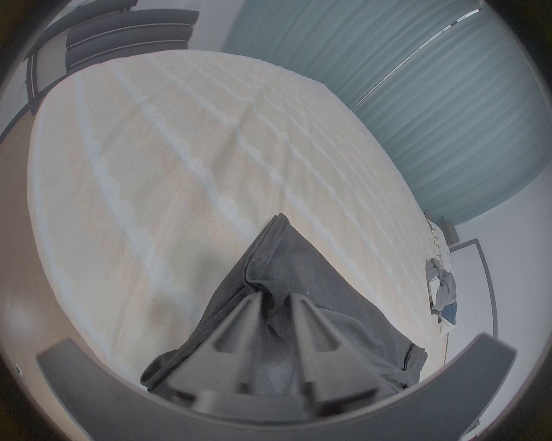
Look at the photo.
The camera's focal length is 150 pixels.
Work out whether the point at x=152, y=140 or the point at x=361, y=209 is the more distant one. -> The point at x=361, y=209
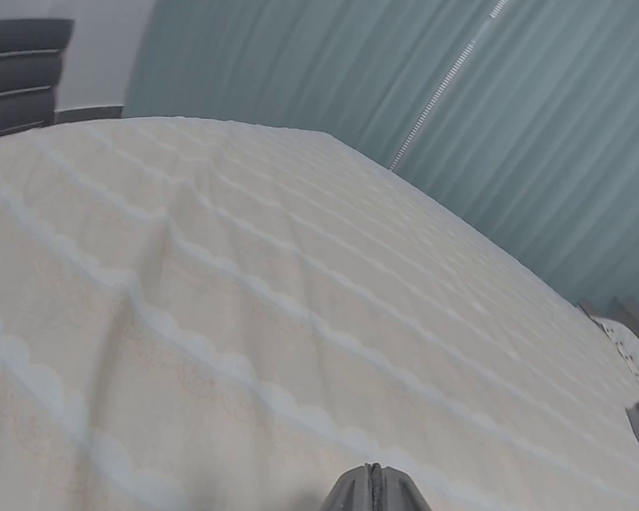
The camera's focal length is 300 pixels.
Work out whether the point at x=445, y=134 or the point at x=499, y=251 is the more distant one. -> The point at x=445, y=134
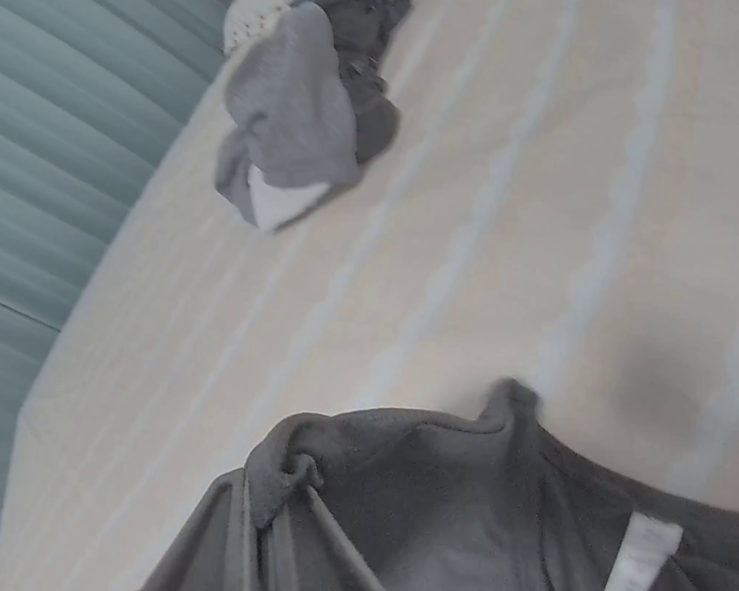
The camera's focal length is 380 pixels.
Work out whether the point at x=26, y=585 or the point at x=408, y=294 is the more distant one. -> The point at x=26, y=585
